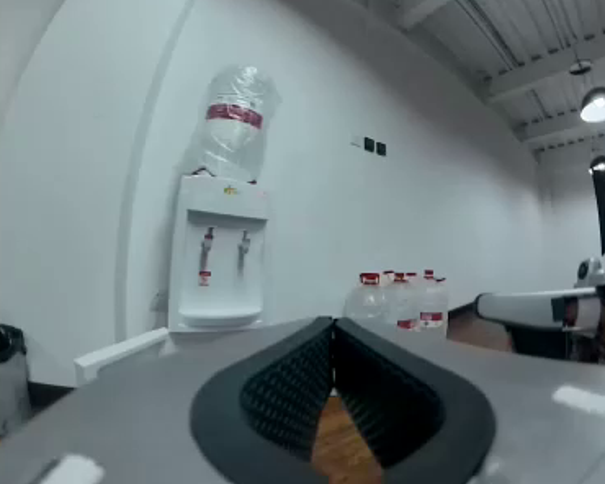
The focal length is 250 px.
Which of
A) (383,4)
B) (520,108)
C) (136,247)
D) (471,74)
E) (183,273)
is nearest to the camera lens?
(183,273)

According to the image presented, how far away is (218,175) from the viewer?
0.753 meters

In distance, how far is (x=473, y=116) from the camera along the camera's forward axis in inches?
91.77

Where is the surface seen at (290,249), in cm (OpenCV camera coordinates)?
(-6.5, 4.0, 130.1)

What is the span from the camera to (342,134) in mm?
1441

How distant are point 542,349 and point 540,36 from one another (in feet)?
11.622

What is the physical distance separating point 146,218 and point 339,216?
100.4 cm

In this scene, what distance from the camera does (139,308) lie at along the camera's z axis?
98.1 cm

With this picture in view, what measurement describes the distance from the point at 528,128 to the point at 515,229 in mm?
2193

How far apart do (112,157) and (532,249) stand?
18.359ft

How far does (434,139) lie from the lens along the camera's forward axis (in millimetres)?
1906

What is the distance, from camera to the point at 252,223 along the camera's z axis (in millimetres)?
789

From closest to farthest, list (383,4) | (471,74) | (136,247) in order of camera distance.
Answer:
1. (136,247)
2. (383,4)
3. (471,74)

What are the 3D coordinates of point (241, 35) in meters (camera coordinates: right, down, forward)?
(-0.391, -1.159, 1.098)

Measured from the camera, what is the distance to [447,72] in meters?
2.071

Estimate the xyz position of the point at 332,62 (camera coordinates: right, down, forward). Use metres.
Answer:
(0.182, -1.212, 1.384)

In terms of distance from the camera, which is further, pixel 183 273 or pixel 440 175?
pixel 440 175

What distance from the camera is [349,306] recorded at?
55.16 inches

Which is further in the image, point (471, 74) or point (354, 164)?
point (471, 74)

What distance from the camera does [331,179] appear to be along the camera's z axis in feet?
4.626

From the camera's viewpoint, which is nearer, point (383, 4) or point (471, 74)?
point (383, 4)

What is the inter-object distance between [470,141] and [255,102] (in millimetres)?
2632

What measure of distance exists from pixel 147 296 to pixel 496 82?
13.811ft
